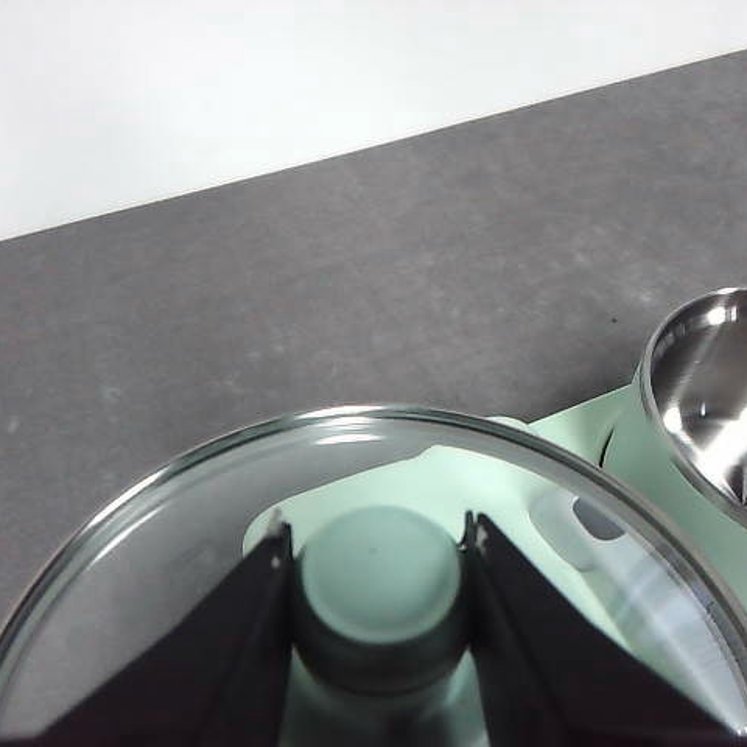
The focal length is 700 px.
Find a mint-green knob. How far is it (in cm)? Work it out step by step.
Position in the image: (380, 615)
Opposite edges: (380, 508), (380, 693)
Span in the image = 693 - 508 = 185 px
True span ≈ 2.9 cm
Distance from the camera = focal length · true span / span in the image = 700 · 2.9 / 185 = 11.0 cm
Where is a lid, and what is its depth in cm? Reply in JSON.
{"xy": [142, 598], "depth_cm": 16.3}
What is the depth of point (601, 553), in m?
0.166
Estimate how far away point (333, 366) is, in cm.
51.1
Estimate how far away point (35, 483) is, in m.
0.445
